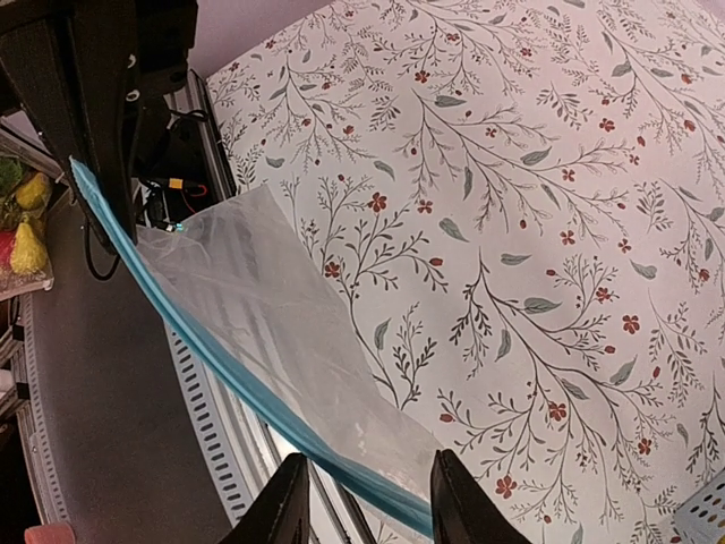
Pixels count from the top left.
Relative to the camera, the surface at (79, 234) is deeper than the surface at (403, 195) by 150 millimeters.
The camera is separated from the surface at (401, 476) by 283 millimeters.
In this image, the surface at (578, 204) is behind the surface at (580, 461) by roughly 57 millimeters.
The depth of the surface at (395, 411) is 307 millimeters.
Relative to the camera, the surface at (424, 237) sits at a depth of 342 millimeters.
